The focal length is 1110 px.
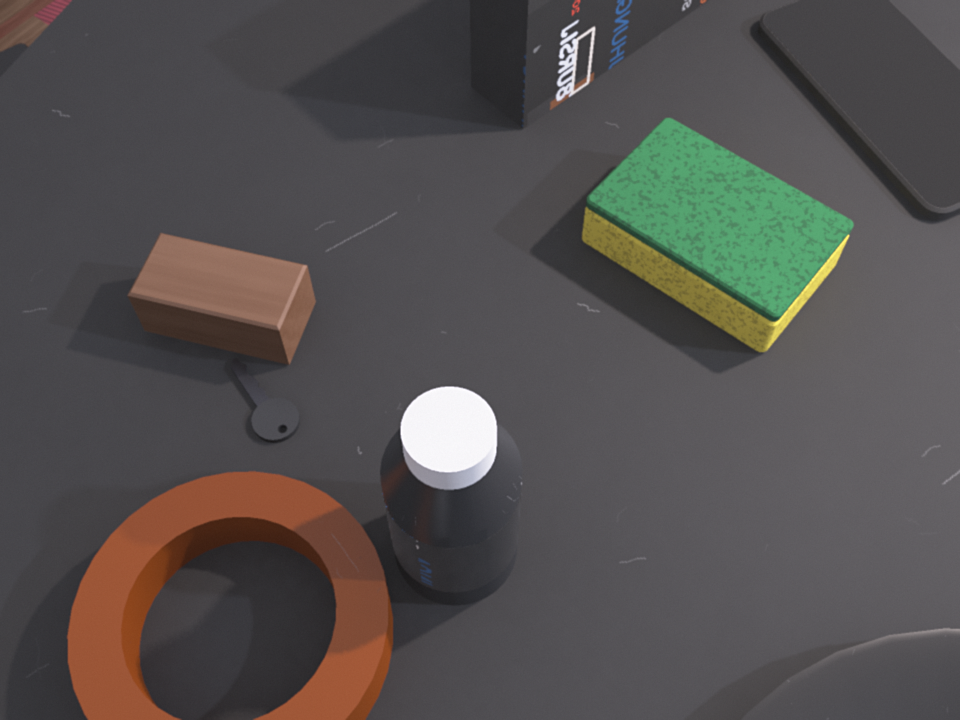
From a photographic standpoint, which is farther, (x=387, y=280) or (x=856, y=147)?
(x=856, y=147)

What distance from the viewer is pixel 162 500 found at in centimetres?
41.6

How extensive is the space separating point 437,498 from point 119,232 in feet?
0.797

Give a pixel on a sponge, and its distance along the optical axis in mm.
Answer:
[715,232], 472 mm

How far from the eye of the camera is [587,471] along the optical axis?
448 mm

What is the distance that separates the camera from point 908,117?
535 mm

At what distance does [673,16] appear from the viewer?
0.574 meters

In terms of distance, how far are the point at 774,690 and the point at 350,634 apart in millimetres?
150

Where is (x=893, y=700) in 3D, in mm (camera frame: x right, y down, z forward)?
(145, 119, 389)

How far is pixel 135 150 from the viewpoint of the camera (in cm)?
53.8

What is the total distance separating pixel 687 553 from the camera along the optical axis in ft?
1.411

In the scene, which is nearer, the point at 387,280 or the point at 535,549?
the point at 535,549

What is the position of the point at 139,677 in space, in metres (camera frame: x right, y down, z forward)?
(-0.123, 0.115, 0.400)

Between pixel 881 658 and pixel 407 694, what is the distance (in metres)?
0.170

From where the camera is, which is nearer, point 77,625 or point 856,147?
point 77,625

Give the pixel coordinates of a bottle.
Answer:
[452, 497]

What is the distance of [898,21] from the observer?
0.569m

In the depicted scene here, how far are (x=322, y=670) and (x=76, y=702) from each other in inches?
3.75

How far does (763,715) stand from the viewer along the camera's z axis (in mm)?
383
